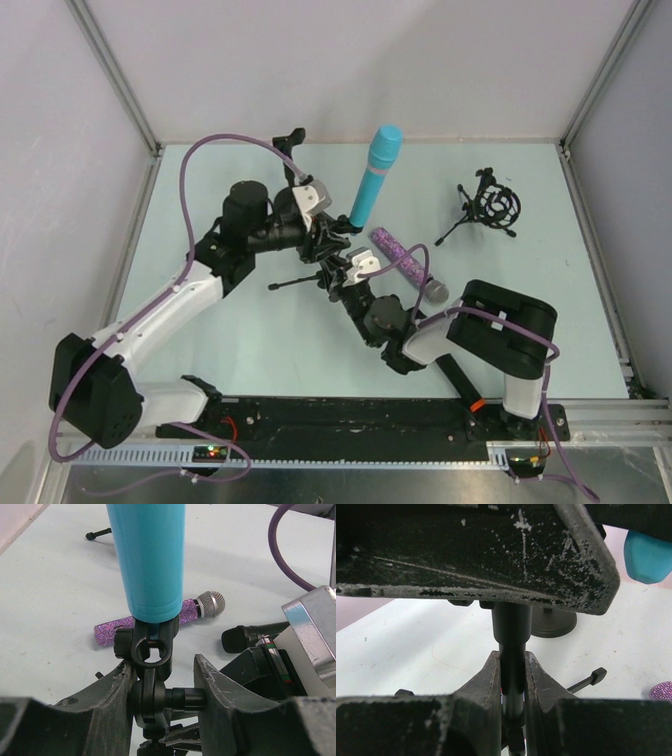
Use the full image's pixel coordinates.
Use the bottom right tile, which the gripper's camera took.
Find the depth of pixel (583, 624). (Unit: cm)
42.1
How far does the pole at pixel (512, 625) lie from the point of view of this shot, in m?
0.105
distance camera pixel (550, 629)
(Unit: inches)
15.9
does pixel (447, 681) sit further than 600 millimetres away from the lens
no
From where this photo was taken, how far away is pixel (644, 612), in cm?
42.6
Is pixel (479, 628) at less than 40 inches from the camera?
yes
